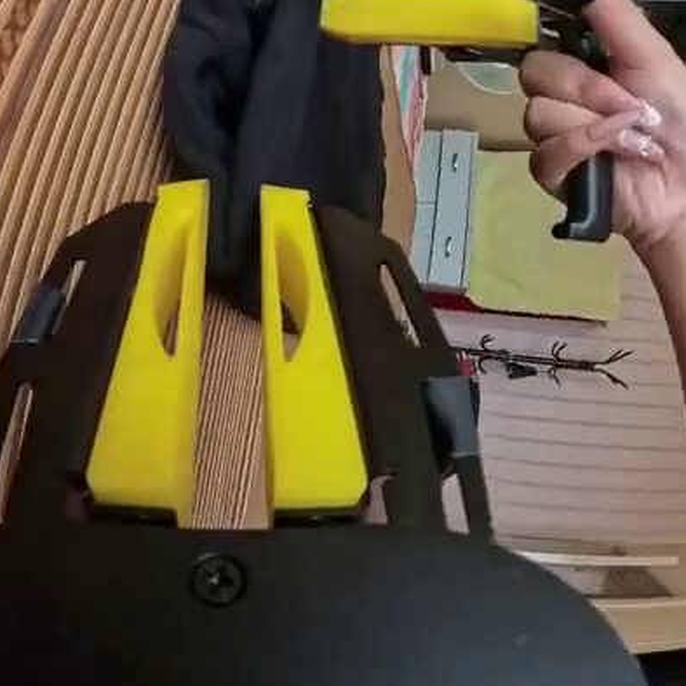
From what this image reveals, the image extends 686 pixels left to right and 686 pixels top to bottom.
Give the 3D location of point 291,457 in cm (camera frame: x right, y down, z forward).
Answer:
(-0.7, 1.7, 7.4)

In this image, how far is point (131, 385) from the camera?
7.6 cm

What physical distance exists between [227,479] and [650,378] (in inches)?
123.91

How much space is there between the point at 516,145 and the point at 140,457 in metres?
3.042

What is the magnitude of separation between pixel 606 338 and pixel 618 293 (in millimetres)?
354

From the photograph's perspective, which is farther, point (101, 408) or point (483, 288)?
point (483, 288)

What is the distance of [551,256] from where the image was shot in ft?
8.646

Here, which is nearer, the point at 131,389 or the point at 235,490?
the point at 131,389

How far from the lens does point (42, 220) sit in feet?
0.430

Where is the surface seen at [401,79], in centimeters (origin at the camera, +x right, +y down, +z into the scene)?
(16.0, -60.9, 105.0)

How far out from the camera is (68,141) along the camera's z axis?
13.3 centimetres

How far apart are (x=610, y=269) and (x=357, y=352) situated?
115.53 inches

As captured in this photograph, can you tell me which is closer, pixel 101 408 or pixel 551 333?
pixel 101 408

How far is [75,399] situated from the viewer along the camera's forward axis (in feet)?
0.234

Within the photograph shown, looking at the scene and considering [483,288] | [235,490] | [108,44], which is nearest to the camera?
[108,44]

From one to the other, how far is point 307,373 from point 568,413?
3.092 meters

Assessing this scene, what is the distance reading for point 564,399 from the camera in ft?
9.302

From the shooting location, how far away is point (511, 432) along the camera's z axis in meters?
2.862

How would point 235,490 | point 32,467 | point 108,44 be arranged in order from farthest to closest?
point 235,490 → point 108,44 → point 32,467

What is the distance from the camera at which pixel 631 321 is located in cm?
282.0

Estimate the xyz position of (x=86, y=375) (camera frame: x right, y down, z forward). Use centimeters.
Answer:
(-4.1, 0.7, 7.4)

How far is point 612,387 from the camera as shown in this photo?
9.227 ft

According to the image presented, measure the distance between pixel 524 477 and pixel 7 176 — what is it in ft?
10.159
